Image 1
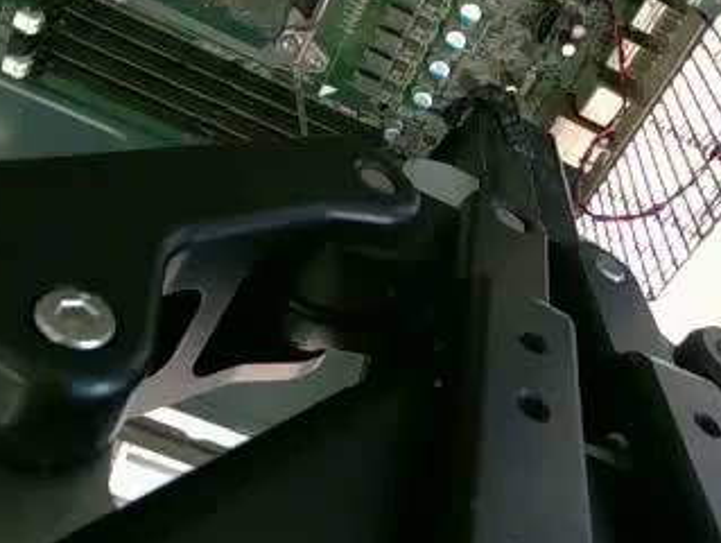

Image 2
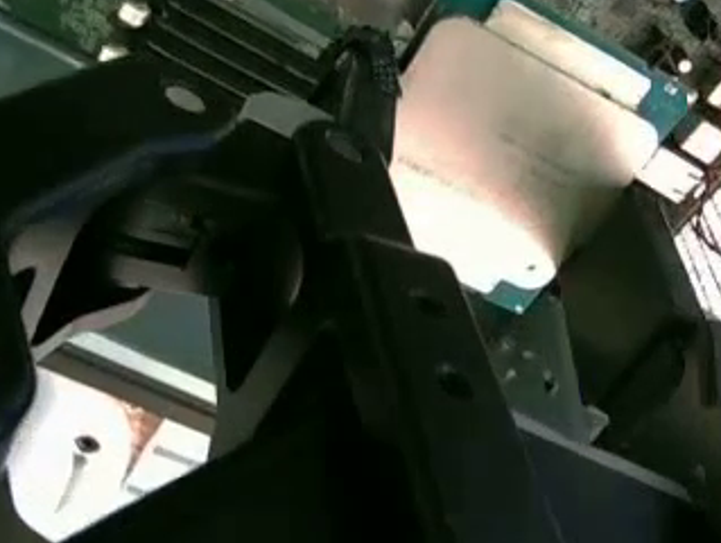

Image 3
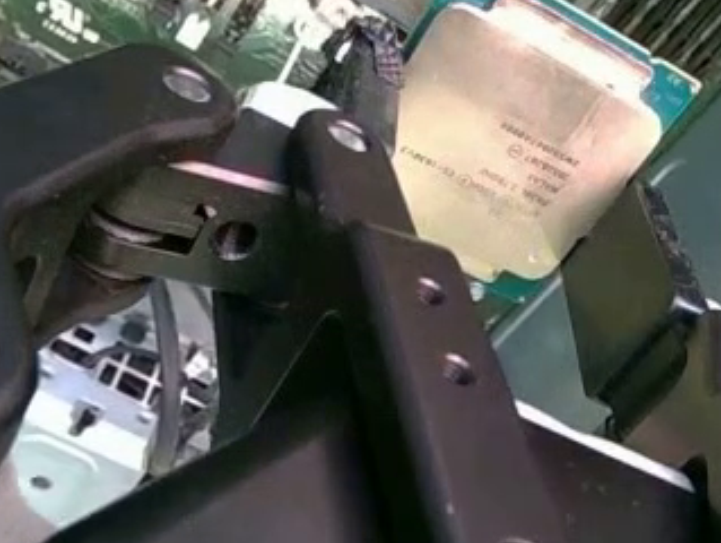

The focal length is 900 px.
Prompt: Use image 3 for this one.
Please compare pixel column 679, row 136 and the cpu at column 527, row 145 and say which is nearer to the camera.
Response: cpu at column 527, row 145

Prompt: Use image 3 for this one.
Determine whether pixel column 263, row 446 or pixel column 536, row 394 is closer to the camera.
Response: pixel column 263, row 446

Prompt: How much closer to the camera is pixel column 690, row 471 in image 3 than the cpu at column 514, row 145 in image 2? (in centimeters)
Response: 4.7

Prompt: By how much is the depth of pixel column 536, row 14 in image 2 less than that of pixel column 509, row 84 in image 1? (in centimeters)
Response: 22.0

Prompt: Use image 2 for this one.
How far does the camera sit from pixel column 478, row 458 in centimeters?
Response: 7.4

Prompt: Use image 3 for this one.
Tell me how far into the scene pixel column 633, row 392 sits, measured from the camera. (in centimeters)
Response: 13.1

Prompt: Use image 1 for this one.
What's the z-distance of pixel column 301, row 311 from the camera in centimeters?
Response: 11.2

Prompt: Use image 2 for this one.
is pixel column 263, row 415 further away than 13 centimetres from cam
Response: No.

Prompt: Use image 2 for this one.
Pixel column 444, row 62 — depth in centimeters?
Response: 14.0

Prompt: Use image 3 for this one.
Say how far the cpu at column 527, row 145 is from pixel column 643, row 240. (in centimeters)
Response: 2.5

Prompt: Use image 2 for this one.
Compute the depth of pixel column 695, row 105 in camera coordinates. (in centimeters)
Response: 34.2

